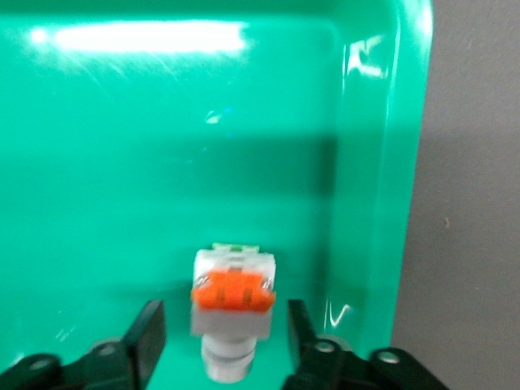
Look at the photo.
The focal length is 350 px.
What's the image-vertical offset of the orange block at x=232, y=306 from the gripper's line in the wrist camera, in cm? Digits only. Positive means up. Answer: 1.7
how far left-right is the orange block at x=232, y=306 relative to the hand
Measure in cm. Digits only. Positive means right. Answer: 0.4
